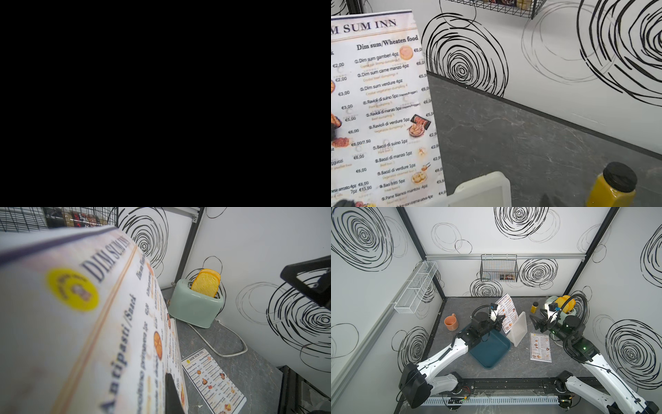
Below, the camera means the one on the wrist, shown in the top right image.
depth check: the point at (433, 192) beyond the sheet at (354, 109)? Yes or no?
Yes
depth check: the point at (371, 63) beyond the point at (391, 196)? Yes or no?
No
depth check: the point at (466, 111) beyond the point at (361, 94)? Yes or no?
Yes
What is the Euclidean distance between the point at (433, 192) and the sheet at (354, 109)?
Roughly 12.0 cm
